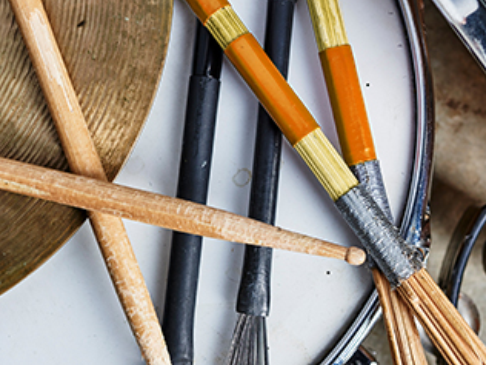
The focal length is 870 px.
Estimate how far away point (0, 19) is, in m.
0.38
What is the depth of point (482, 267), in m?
0.60
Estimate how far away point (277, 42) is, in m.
0.42
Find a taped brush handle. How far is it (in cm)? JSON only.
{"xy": [268, 140], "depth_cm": 41.5}
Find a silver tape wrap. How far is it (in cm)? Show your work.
Location: (379, 236)
Opposite edges: (345, 193), (409, 276)
Span in the image = sqrt((409 - 345)^2 + (276 - 193)^2) = 105 px
Real span: about 4.8 cm
Depth = focal length * real span / span in the image = 870 * 4.8 / 105 = 39.8 cm
